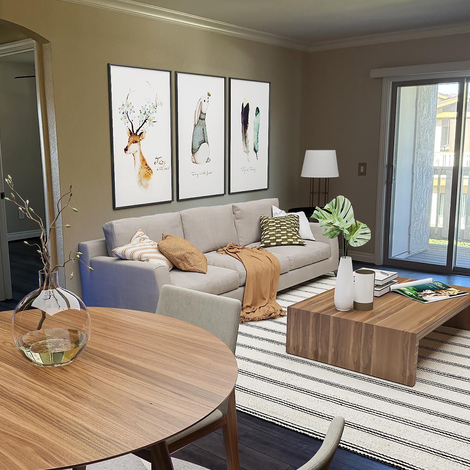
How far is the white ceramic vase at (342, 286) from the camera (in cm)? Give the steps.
Edges: (344, 256), (343, 311)
Real span ~ 34.7 cm
Span in pixels = sqrt((344 - 343)**2 + (311 - 256)**2) = 55 px
Focal length ~ 560 px
Depth = focal length * real span / span in pixels = 560 * 34.7 / 55 = 353.3 cm
